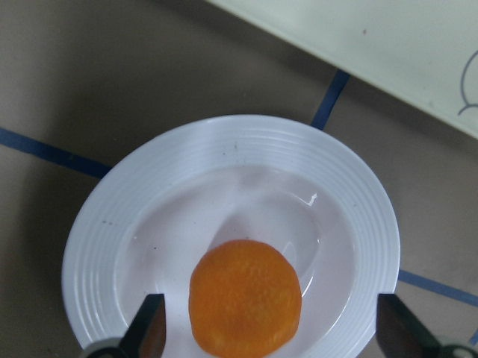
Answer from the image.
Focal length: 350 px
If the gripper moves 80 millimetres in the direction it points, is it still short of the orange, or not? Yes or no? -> No
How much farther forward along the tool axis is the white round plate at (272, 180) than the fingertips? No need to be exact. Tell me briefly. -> Looks like 66 millimetres.
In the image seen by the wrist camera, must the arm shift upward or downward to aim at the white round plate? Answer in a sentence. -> The gripper should go up.
